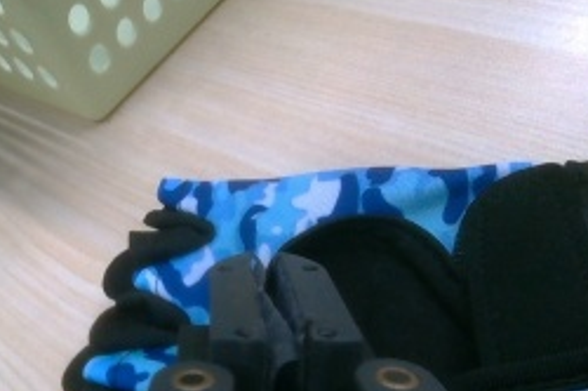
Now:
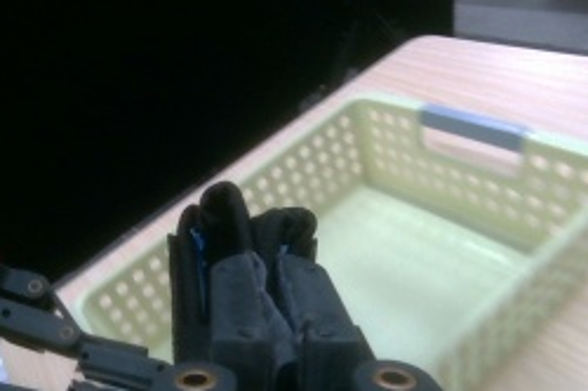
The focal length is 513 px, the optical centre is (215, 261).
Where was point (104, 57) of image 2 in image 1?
out of view
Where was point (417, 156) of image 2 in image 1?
out of view
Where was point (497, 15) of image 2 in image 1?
out of view
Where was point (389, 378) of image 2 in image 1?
on the gripper
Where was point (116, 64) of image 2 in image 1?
out of view
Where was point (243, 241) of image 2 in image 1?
moved
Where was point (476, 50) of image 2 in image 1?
out of view
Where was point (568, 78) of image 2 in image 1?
out of view
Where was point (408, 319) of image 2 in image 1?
out of view
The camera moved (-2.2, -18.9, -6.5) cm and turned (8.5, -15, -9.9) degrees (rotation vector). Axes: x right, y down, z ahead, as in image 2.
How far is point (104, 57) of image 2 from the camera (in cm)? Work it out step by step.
Same point in image 1: out of view, so can't triangulate
Depth by eye ≈ 93.4 cm
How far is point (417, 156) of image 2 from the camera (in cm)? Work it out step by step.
Same point in image 1: out of view, so can't triangulate
Depth by eye ≈ 40.0 cm
